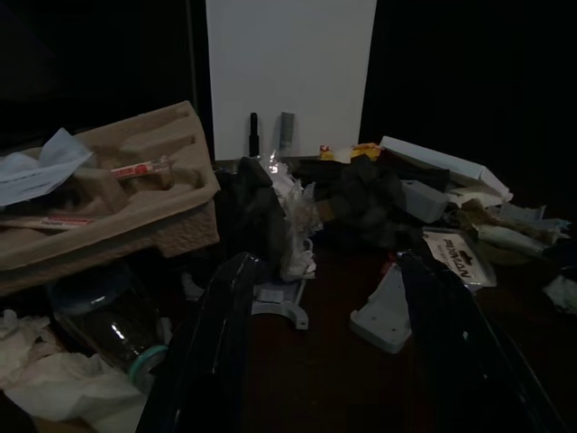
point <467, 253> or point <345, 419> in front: point <345, 419>
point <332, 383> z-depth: 11 in
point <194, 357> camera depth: 3 in
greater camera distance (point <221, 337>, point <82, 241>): point <82, 241>
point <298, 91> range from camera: 32 in
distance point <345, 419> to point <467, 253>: 11 in
